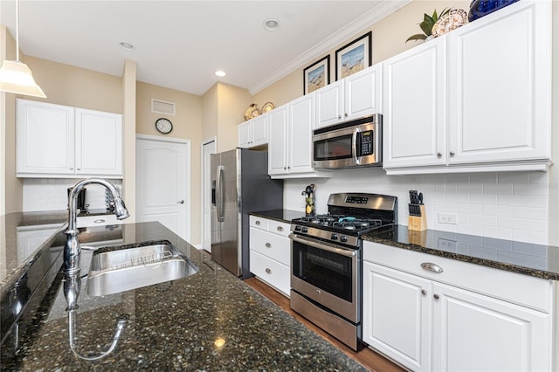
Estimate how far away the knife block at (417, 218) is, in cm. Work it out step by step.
Edges: (417, 204), (417, 231)
True size ≈ 21.5 cm
Size in pixels = 231 - 204 = 27 px
Focal length ≈ 240 px
Distance from the camera = focal length * true size / size in pixels = 240 * 21.5 / 27 = 191.1 cm
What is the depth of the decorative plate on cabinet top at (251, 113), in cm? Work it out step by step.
Edges: (243, 116), (259, 109)
True size ≈ 28.9 cm
Size in pixels = sqrt((259 - 243)^2 + (116 - 109)^2) = 17 px
Distance from the camera = focal length * true size / size in pixels = 240 * 28.9 / 17 = 408.0 cm
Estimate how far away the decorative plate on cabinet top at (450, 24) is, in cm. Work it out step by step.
Edges: (431, 30), (468, 13)
True size ≈ 28.3 cm
Size in pixels = sqrt((468 - 431)^2 + (30 - 13)^2) = 41 px
Distance from the camera = focal length * true size / size in pixels = 240 * 28.3 / 41 = 165.7 cm
